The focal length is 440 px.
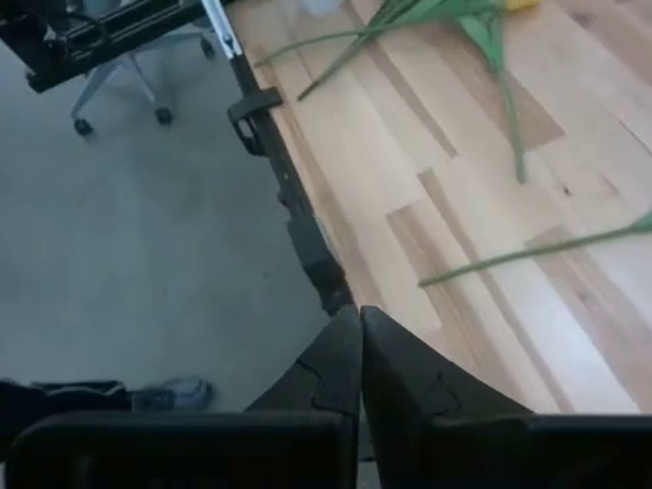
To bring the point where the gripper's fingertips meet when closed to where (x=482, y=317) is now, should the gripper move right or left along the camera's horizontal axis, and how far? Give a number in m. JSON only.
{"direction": "right", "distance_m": 0.111}

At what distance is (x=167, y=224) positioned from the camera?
155.0cm

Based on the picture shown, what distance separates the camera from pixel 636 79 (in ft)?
1.324

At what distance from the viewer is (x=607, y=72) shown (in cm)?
41.4

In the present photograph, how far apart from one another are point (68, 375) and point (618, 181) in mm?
1518

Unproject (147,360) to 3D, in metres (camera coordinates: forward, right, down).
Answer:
(1.324, -0.544, 0.353)

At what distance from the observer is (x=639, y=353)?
30.3cm

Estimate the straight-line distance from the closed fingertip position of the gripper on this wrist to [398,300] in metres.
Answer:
0.254

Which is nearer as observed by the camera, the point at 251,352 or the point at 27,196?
the point at 251,352

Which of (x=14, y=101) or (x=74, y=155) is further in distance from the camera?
(x=14, y=101)

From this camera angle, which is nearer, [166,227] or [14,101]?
[166,227]

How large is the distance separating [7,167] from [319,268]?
2111 mm

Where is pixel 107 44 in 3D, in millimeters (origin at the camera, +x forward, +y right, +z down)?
(590, -297, -273)

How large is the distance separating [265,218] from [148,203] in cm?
47.8

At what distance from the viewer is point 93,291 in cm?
148.7

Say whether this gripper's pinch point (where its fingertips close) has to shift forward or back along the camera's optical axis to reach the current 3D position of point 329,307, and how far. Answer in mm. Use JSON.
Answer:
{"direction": "forward", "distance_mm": 257}

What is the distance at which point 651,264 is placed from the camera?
32.8 cm

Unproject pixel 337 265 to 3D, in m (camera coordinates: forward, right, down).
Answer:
(0.350, 0.009, 0.017)

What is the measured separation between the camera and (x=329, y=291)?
0.365 metres

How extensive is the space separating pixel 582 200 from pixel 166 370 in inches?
48.40

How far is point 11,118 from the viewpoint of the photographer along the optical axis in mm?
2042

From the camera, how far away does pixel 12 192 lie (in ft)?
5.928

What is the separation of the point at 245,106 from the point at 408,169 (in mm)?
199

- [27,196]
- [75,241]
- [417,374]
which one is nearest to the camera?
[417,374]

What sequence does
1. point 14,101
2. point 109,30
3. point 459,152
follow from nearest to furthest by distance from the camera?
point 459,152, point 109,30, point 14,101

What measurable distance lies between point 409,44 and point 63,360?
142.6 centimetres

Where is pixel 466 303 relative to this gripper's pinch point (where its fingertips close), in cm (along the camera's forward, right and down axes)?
(23.5, 10.1, 2.7)
